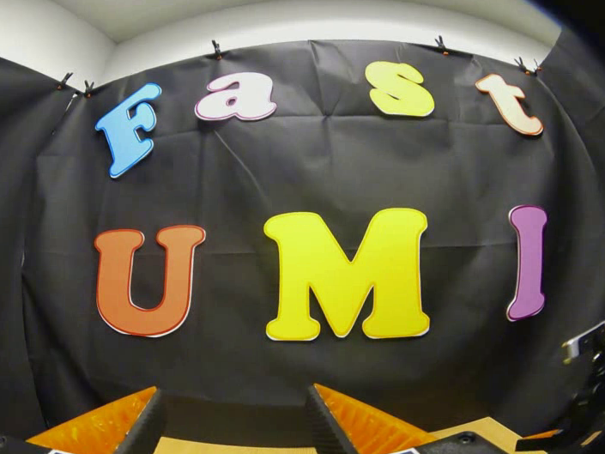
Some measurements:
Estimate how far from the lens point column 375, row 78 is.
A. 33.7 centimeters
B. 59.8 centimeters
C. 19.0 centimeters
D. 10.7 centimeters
B
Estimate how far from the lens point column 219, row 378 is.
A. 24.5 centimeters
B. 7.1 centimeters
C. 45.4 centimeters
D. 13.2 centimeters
C
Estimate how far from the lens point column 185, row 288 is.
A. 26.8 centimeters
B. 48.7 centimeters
B
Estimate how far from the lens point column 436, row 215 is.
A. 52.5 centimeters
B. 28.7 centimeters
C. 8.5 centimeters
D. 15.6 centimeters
A
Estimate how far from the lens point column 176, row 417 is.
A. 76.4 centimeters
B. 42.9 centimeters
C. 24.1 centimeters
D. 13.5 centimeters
B
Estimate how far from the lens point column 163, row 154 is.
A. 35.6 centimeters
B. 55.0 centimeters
B
